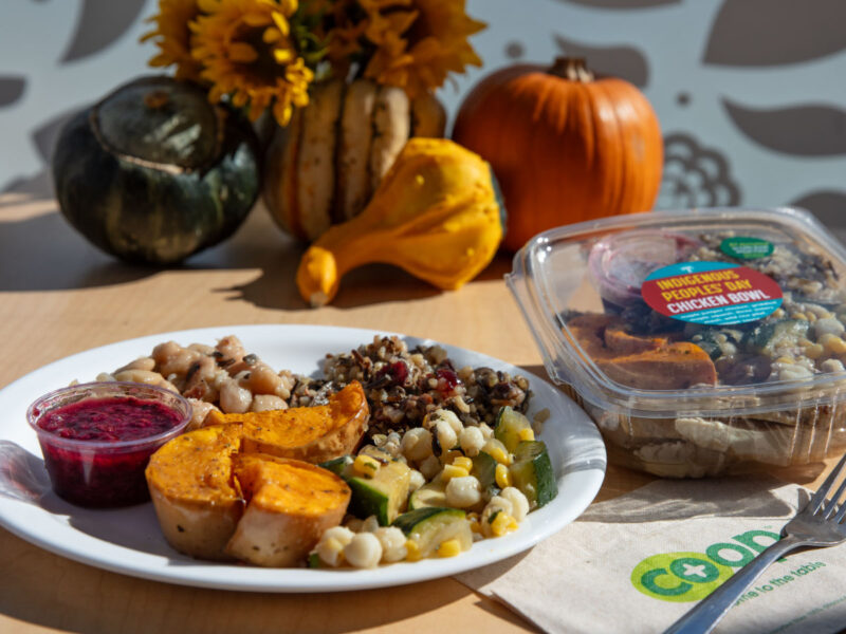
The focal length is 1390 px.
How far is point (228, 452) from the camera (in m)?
0.610
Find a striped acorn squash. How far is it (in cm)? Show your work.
Location: (342, 151)
Endpoints: (272, 212), (430, 94)
Size in pixels = √((430 − 272)² + (212 − 94)²) = 197 px
Actual size ≈ 12.7 cm
Distance = focal length × actual size ÷ size in pixels = 1390 × 12.7 ÷ 197 = 89.6 cm
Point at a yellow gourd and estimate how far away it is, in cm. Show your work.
Location: (414, 223)
Endpoints: (297, 284), (492, 183)
Size in pixels = √((492 − 297)² + (284 − 183)²) = 220 px
Actual size ≈ 13.4 cm
Distance = focal length × actual size ÷ size in pixels = 1390 × 13.4 ÷ 220 = 84.7 cm
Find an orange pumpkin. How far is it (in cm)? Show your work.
Location: (563, 145)
Endpoints: (459, 113), (660, 174)
Size in pixels = √((660 − 459)² + (174 − 113)²) = 210 px
Actual size ≈ 13.7 cm
Distance = focal length × actual size ÷ size in pixels = 1390 × 13.7 ÷ 210 = 90.7 cm
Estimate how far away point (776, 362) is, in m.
0.649
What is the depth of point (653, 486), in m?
0.651
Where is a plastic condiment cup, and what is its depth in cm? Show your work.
Location: (100, 455)
Endpoints: (50, 474), (187, 403)
Size in pixels = √((187 − 50)² + (474 − 403)²) = 154 px
Actual size ≈ 6.9 cm
Distance = focal length × actual size ÷ size in pixels = 1390 × 6.9 ÷ 154 = 62.3 cm
